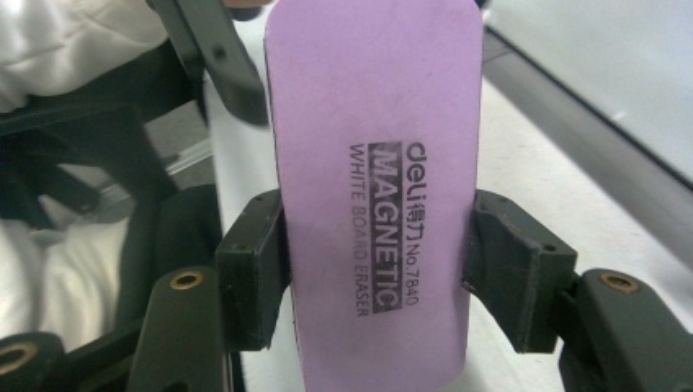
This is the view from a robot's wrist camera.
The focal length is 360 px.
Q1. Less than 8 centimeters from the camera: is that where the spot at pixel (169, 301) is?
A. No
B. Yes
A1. B

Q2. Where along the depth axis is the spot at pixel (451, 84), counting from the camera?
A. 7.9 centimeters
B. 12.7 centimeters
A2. A

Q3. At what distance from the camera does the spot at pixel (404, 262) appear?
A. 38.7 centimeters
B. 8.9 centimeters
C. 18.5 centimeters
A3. B

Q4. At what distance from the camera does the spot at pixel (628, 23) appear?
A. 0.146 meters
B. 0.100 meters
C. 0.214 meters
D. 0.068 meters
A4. A

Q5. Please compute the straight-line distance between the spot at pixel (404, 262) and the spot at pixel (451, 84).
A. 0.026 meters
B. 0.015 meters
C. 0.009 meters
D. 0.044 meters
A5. D

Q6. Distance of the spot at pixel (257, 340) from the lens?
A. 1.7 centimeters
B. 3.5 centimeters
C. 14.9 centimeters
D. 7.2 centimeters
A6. D

